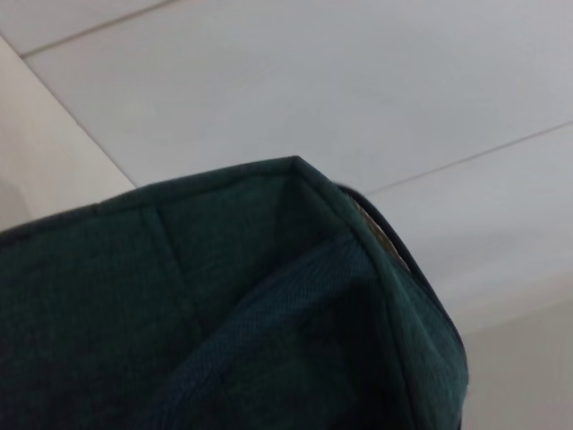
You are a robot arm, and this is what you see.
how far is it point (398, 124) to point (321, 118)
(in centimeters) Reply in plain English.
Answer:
The straight-line distance between point (398, 124) and point (321, 118) is 10.0 centimeters.
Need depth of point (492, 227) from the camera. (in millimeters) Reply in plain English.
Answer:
The distance between the lens and point (492, 227) is 953 millimeters.
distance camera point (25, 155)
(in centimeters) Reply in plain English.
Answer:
From the viewpoint of this photo, point (25, 155) is 34.5 centimeters away.
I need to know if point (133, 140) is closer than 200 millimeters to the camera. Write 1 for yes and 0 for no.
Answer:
0
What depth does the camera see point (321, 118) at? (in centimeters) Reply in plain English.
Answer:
Point (321, 118) sits 55.0 centimeters from the camera.
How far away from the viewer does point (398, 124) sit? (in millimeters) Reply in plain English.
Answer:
Measured from the camera, point (398, 124) is 598 millimeters away.
